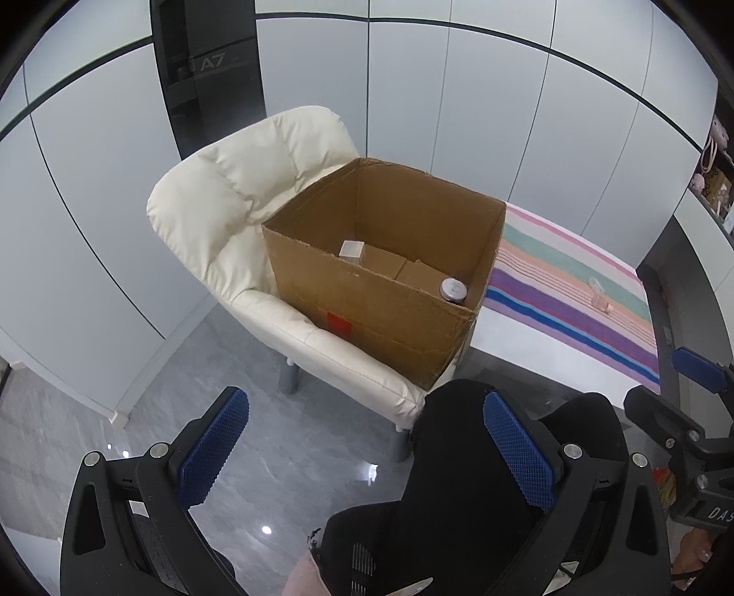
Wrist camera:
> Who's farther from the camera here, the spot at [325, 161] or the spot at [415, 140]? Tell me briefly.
The farther one is the spot at [415, 140].
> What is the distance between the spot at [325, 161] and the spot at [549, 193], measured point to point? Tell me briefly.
Around 121.0cm.
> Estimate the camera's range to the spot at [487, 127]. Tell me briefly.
It's 106.8cm away.
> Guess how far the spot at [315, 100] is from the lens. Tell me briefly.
About 95.5cm.
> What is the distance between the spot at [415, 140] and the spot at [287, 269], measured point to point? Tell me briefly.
They're about 134.5cm apart.
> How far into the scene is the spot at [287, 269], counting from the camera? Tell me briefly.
Roughly 38.2cm from the viewpoint.
